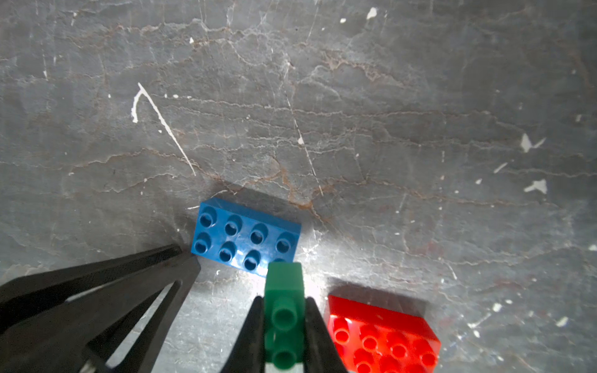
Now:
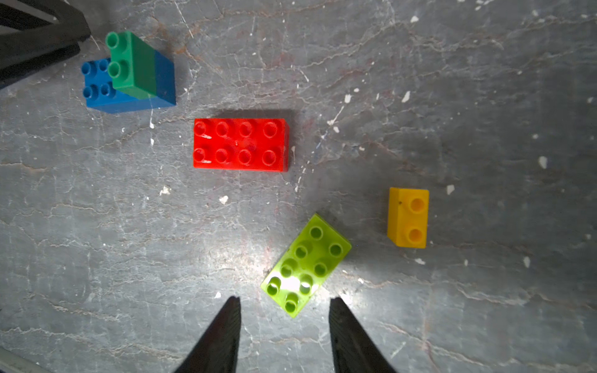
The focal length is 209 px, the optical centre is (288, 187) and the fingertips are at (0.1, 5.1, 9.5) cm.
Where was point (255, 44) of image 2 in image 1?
[400, 224]
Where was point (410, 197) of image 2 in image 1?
out of view
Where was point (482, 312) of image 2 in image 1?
out of view
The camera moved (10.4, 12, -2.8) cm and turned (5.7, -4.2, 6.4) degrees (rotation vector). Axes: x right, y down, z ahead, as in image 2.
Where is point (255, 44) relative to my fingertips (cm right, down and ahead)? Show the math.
Same point in image 1: (400, 224)
Lens distortion: small
With the camera's turn undone = (400, 224) rotated by (-5.7, 4.2, -6.4) degrees = (428, 233)
Disparity in y = 233 - 44 = 189 px
Pixels from centre = 233 - 187 = 46 px
Depth = (focal length * move down - pixels from centre * move ahead) / disparity = (209 * 12 - 46 * (-2.8)) / 189 = (2508 - (-128.8)) / 189 = 2636.8 / 189 = 14.0 cm
Right of the camera: about -2.2 cm
Down from the camera: about -8.9 cm
Offset = (right, down, depth) - fingertips = (-2.2, -8.9, 14.0) - (0.1, 5.1, 9.5) = (-2.3, -14.0, 4.5) cm
Between the fingers? no
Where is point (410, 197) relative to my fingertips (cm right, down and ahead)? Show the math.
Same point in image 1: out of view, so can't triangulate
Depth by eye: about 11.5 cm
Right of the camera = (x - centre x) * depth / focal length = (410 - 288) * 11.5 / 209 = 6.7 cm
Down from the camera = (y - centre y) * depth / focal length = (197 - 187) * 11.5 / 209 = 0.6 cm
Offset = (right, down, depth) - fingertips = (6.7, 0.6, 11.5) - (0.1, 5.1, 9.5) = (6.6, -4.5, 2.0) cm
Between the fingers? no
